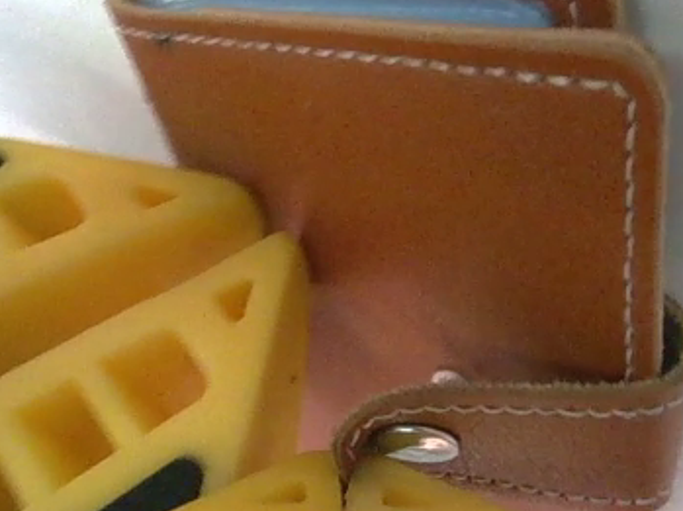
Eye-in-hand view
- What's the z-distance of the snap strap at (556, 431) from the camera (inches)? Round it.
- It's about 3 in away.
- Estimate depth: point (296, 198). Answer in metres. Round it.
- Somewhere near 0.10 m.
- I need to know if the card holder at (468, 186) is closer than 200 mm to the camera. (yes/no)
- Yes.
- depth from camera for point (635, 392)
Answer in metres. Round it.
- It's 0.08 m away.
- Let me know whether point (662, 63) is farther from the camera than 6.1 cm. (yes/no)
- Yes.
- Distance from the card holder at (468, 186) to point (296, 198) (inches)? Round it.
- Just about 1 in.
